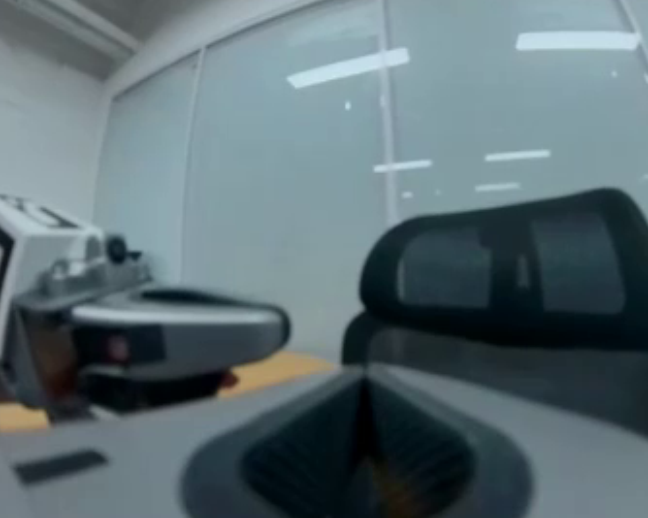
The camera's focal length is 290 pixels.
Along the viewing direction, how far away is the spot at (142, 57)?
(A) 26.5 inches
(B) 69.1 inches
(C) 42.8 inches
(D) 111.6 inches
(B)
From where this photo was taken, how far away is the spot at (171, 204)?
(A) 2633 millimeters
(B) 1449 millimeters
(B)
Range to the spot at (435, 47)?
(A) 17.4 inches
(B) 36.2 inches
(B)
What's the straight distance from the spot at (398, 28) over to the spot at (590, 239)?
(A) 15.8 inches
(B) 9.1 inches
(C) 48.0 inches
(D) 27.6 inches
(C)
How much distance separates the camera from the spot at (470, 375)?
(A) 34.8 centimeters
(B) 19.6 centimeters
(A)
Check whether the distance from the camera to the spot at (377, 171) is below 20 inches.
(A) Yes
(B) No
(B)
